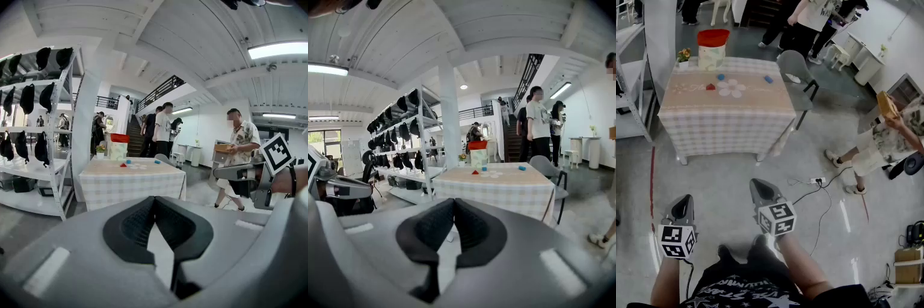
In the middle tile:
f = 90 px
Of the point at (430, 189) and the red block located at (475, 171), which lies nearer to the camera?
the red block located at (475, 171)
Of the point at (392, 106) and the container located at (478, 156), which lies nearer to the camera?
the container located at (478, 156)
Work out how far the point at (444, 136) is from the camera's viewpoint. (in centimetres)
approx. 143.4 centimetres
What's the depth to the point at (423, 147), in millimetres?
approx. 1047 millimetres
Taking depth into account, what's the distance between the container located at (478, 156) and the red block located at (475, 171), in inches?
approx. 8.6 inches
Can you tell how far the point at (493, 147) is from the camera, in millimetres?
approx. 3296 millimetres
